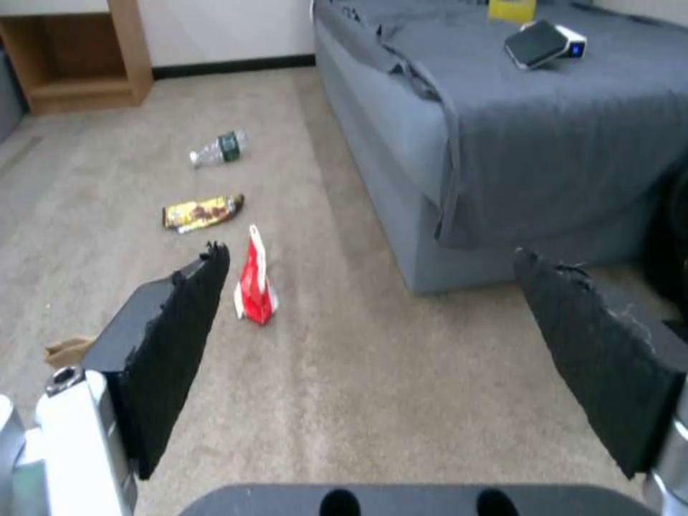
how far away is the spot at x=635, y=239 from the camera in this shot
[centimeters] 70.4 centimeters.
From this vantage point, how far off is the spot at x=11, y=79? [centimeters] 133.8 centimeters.
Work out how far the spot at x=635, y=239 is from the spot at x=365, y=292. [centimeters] 55.3 centimeters.
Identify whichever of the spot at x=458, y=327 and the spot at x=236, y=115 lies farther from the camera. The spot at x=236, y=115.
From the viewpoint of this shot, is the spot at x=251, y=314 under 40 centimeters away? Nope.
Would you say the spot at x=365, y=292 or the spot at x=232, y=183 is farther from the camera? The spot at x=232, y=183.
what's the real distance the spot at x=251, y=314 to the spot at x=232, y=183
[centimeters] 47.5 centimeters.
